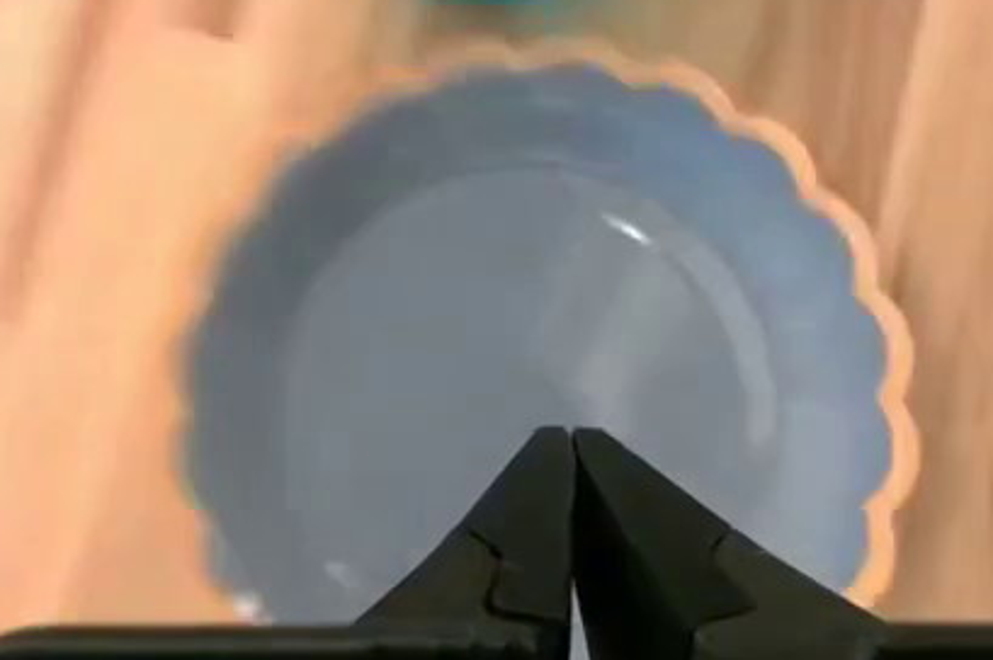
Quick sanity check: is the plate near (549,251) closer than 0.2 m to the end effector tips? yep
